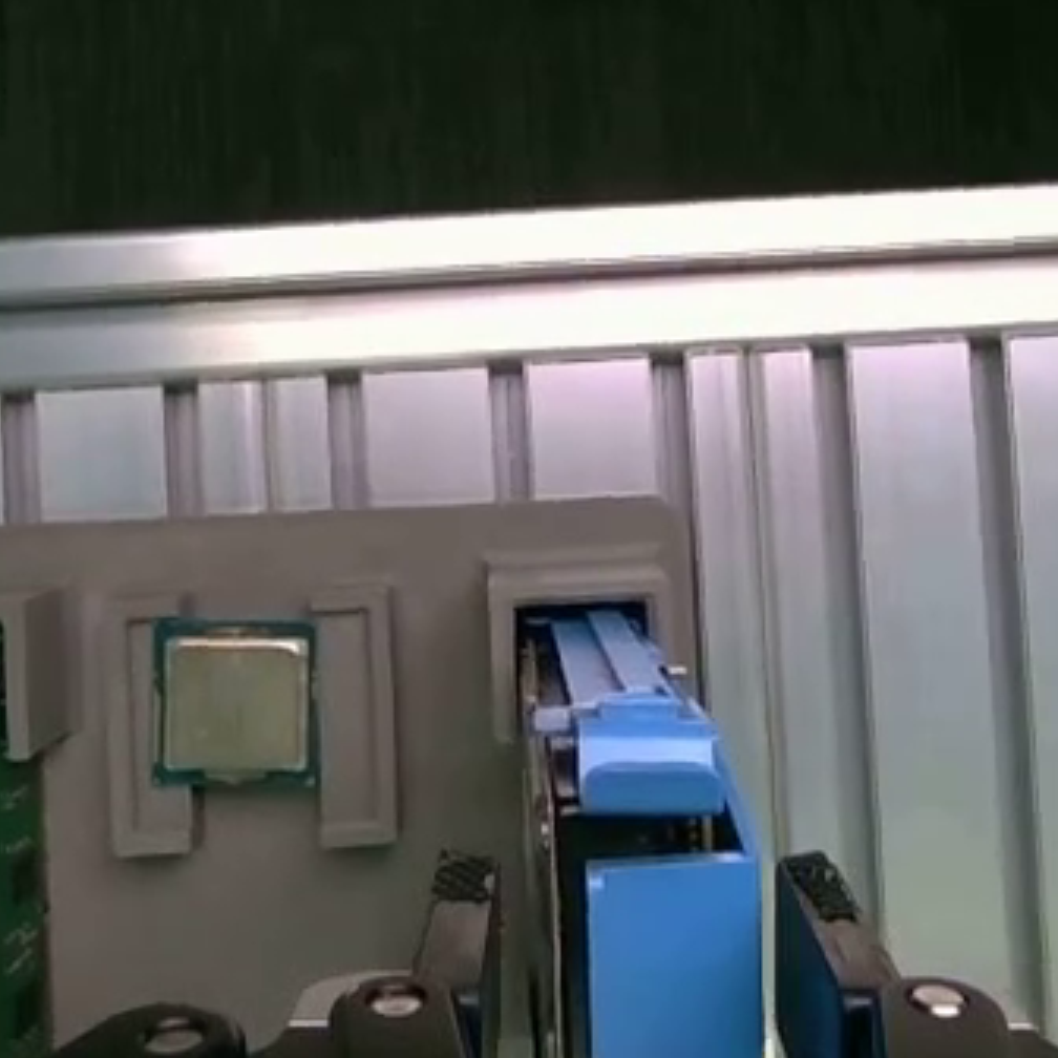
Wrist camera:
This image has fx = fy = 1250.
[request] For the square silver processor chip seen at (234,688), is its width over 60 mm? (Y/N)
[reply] N
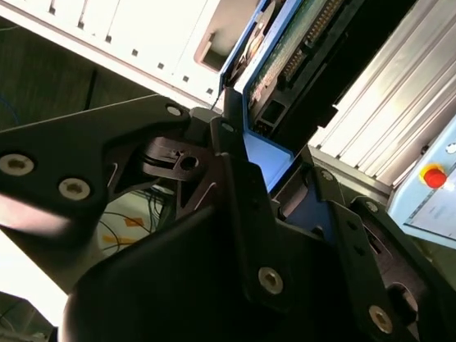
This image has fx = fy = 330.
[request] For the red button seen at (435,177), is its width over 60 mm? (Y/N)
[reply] N
